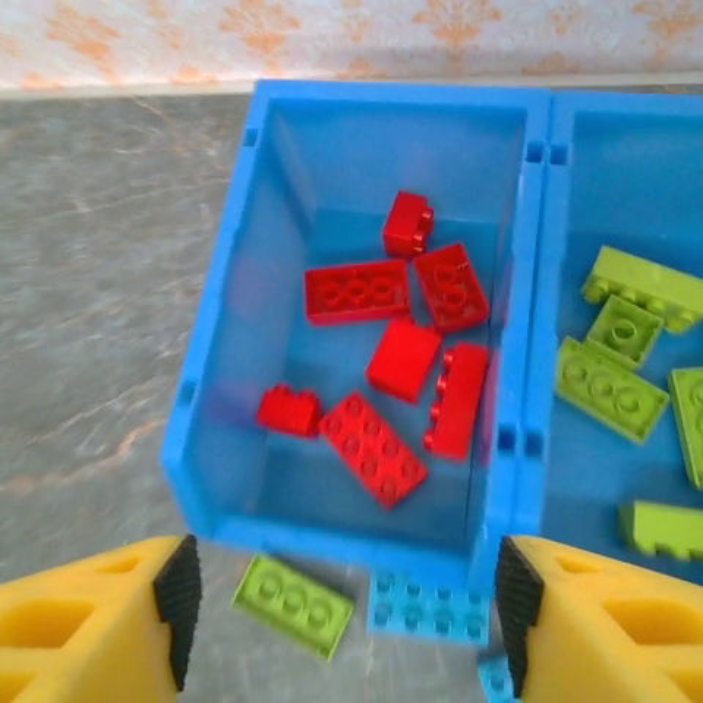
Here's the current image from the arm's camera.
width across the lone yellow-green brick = 3 cm
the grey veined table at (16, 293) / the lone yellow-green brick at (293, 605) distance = 30 cm
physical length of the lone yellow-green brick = 6 cm
